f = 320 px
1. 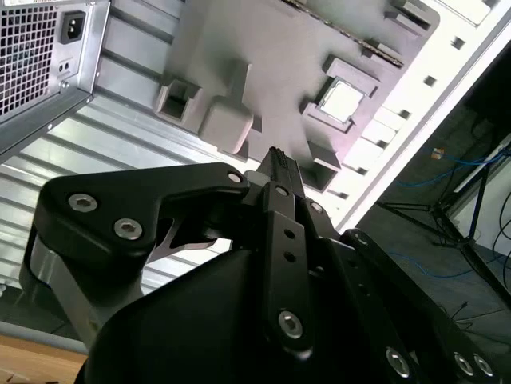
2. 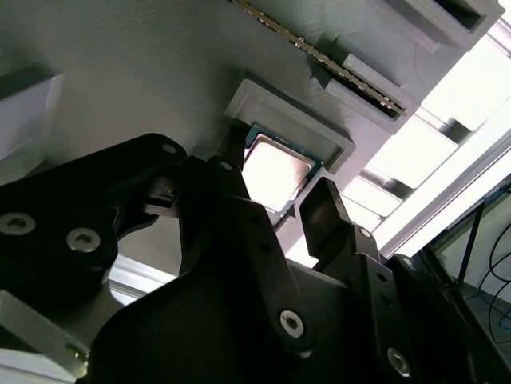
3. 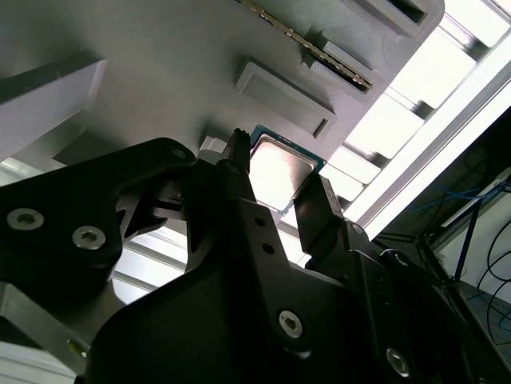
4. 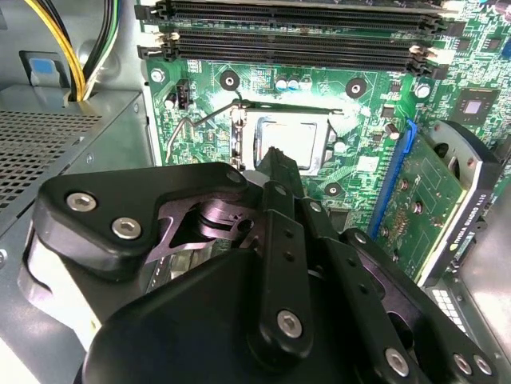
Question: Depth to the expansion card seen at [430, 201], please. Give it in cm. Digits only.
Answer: 16.6

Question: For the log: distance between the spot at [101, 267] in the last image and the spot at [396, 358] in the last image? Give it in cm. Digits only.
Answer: 6.7

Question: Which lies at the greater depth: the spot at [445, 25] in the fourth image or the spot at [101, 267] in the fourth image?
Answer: spot at [445, 25] in the fourth image

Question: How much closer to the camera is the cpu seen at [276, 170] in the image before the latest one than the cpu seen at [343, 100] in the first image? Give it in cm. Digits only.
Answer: 15.6

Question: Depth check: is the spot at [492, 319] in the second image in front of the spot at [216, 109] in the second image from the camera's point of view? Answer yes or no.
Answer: no

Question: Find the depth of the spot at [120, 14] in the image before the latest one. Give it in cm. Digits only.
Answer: 16.1

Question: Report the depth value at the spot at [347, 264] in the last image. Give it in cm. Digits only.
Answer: 9.4

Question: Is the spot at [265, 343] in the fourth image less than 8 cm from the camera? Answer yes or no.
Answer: yes

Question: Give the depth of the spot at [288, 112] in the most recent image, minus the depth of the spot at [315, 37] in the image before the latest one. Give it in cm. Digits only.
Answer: 2.8

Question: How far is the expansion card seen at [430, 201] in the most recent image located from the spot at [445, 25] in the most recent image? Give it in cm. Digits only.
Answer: 8.6

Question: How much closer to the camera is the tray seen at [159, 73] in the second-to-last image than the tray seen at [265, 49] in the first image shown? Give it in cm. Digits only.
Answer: 12.8

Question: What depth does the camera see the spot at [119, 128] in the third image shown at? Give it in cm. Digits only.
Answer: 19.4

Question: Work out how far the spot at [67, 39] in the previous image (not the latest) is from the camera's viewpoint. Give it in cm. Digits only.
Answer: 16.8

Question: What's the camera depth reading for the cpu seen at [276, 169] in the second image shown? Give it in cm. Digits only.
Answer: 14.4

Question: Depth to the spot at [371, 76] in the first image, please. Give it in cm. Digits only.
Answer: 30.8

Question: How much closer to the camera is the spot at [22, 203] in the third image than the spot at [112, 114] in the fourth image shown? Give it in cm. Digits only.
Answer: 10.7

